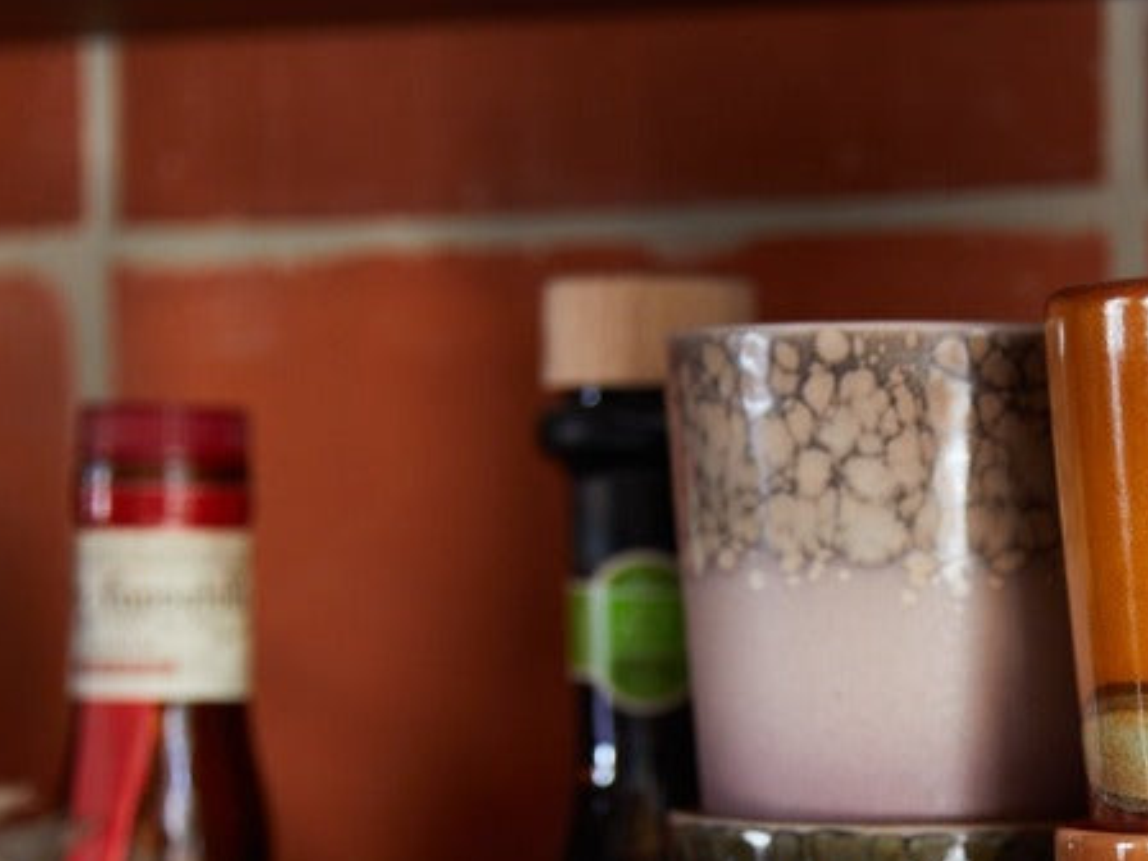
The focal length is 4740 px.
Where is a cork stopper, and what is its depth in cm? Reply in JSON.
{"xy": [631, 324], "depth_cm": 75.1}
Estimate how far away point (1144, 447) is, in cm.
63.3
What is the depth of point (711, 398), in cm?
68.6
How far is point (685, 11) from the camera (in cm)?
83.4
